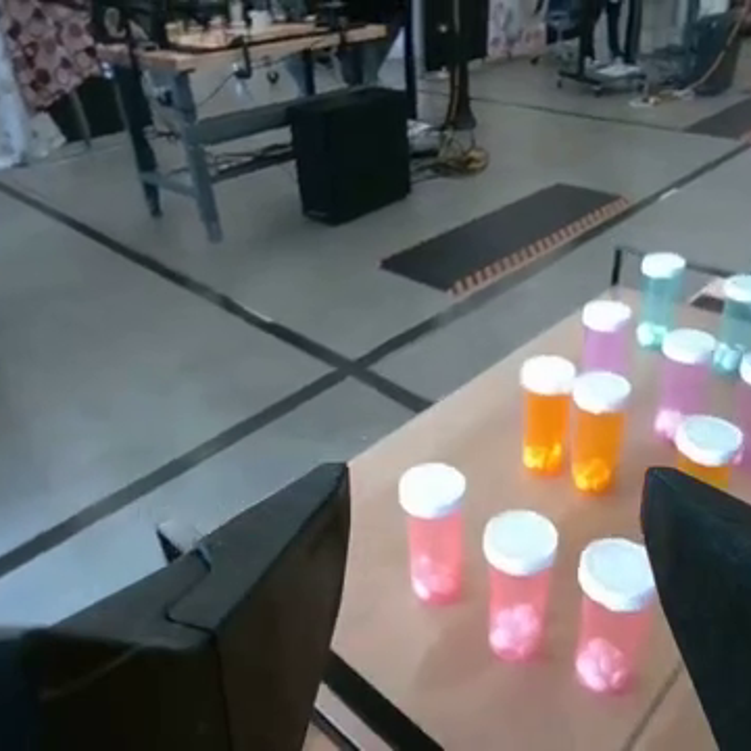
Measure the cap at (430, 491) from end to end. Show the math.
Physical span: about 2.5 cm
Endpoints: (399, 491), (464, 491)
Apparent span = 464 - 399 = 65 px
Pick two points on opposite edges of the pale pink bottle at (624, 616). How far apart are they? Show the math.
Physical span: about 2.4 cm
Endpoints: (580, 615), (651, 618)
Apparent span = sqrt((651 - 580)^2 + (618 - 615)^2) = 71 px
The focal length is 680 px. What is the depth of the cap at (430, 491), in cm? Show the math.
Distance = focal length * physical span / apparent span = 680 * 2.5 / 65 = 26.2 cm
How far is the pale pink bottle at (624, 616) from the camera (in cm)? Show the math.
Distance = focal length * physical span / apparent span = 680 * 2.4 / 71 = 23.0 cm
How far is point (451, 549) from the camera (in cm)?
27.6
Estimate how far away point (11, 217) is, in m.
3.485
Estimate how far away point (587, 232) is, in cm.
319.1
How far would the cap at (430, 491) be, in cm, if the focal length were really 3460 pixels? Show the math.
Distance = focal length * physical span / apparent span = 3460 * 2.5 / 65 = 133.1 cm
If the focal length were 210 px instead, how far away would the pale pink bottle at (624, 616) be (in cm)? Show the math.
Distance = focal length * physical span / apparent span = 210 * 2.4 / 71 = 7.1 cm
